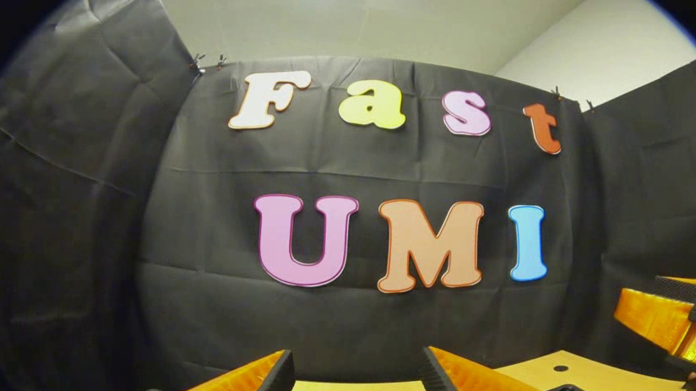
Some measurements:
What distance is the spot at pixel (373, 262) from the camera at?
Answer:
About 72.6 cm.
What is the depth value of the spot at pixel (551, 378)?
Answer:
Somewhere near 41.1 cm.
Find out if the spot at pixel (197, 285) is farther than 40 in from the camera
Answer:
No
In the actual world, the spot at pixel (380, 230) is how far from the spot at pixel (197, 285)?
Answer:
Roughly 59.7 cm in a straight line.
